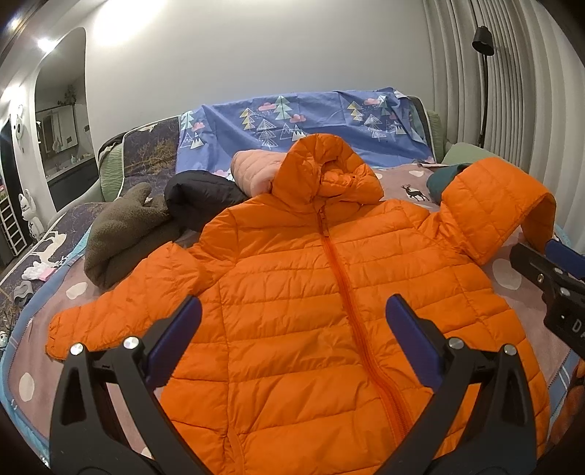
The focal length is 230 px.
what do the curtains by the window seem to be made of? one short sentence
They seem to be made of fabric.
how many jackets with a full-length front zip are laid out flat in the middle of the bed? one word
One
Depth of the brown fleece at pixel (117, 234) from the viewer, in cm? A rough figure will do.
Looking through the camera, the brown fleece at pixel (117, 234) is about 37 cm away.
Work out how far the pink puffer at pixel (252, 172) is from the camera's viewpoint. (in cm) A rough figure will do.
Seen from the camera, the pink puffer at pixel (252, 172) lies at a depth of 44 cm.
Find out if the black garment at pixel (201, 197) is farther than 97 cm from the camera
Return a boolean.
false
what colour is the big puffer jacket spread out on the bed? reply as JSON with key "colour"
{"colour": "orange"}
